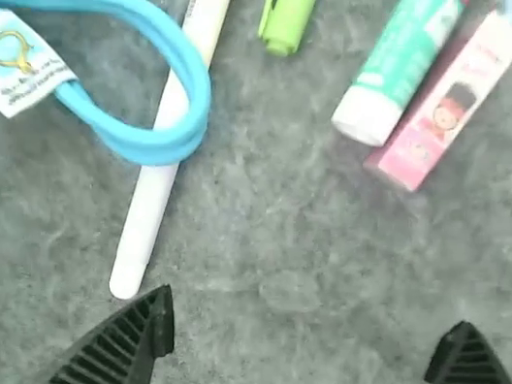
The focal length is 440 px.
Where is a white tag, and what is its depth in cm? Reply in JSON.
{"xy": [9, 62], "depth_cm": 13.3}
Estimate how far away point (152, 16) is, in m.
0.141
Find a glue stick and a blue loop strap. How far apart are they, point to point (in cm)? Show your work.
Glue stick: at (370, 109), depth: about 14.1 cm
Blue loop strap: at (142, 145), depth: about 14.2 cm
Offset across the image: about 7.5 cm
Depth offset = 14.2 - 14.1 = 0.1 cm
Total distance = sqrt(offset across the image^2 + depth offset^2) = sqrt(7.5^2 + 0.1^2) = 7.5 cm
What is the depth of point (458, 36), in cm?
14.8
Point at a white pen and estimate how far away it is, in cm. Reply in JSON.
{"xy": [205, 16], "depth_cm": 14.4}
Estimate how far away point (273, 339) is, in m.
0.173
